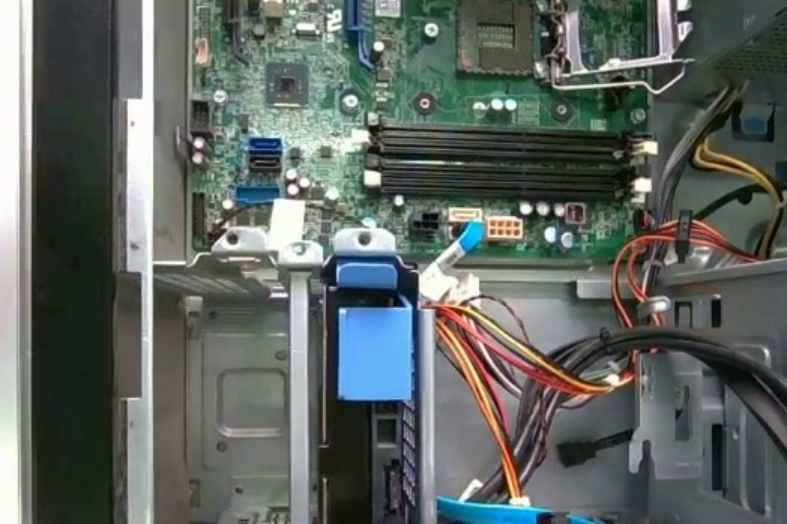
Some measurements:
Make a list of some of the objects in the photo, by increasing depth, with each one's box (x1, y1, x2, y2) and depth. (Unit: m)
1. colored wire bundle: [437, 305, 613, 395], 0.262 m
2. colored wire bundle: [611, 221, 755, 327], 0.287 m
3. colored wire bundle: [692, 137, 785, 260], 0.295 m
4. black RAM slot: [383, 171, 622, 194], 0.303 m
5. black RAM slot: [380, 179, 619, 203], 0.304 m
6. black RAM slot: [381, 177, 619, 198], 0.304 m
7. black RAM slot: [372, 122, 628, 147], 0.306 m
8. black RAM slot: [375, 140, 619, 164], 0.308 m
9. black RAM slot: [374, 131, 628, 152], 0.308 m

